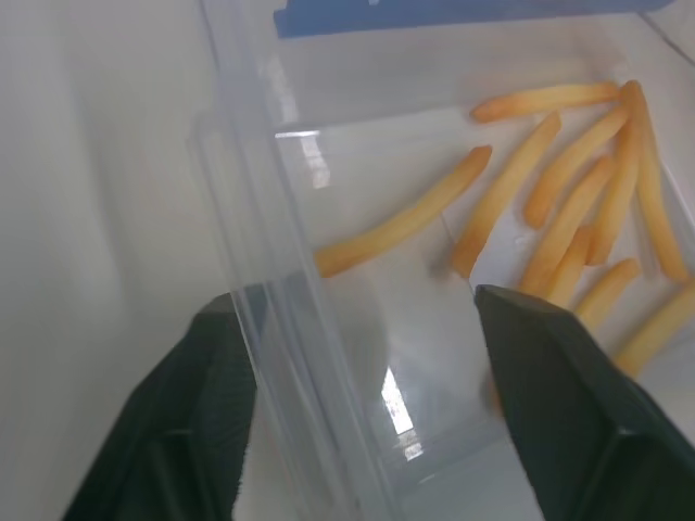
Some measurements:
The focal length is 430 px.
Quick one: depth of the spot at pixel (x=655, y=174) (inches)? about 6.6 inches
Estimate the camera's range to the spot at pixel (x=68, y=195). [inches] about 4.6 inches
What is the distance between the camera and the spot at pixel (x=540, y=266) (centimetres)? about 14.9 centimetres
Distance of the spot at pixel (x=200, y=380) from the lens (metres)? about 0.066 metres
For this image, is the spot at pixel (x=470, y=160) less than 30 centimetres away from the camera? yes
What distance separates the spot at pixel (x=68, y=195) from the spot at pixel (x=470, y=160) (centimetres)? about 12.4 centimetres
